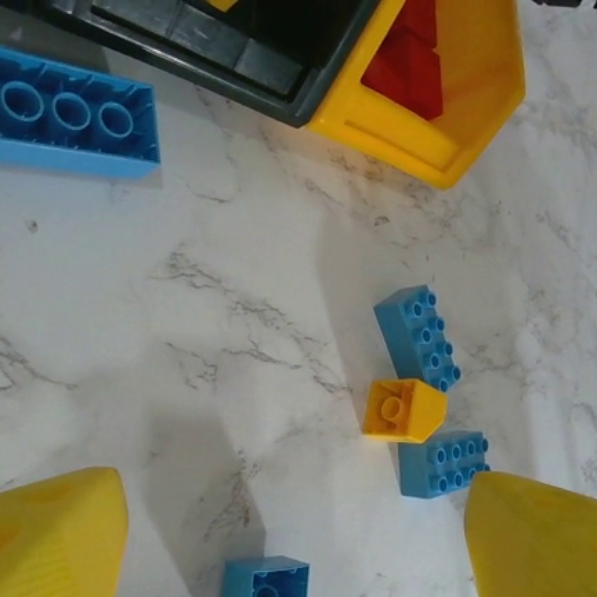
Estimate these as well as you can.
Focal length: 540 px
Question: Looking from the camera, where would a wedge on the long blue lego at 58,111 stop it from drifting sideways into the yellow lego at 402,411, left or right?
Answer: Right.

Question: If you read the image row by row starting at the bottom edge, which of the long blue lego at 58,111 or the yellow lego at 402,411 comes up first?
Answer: The yellow lego.

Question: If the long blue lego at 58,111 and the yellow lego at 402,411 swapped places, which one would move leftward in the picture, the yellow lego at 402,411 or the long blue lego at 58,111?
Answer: The yellow lego.

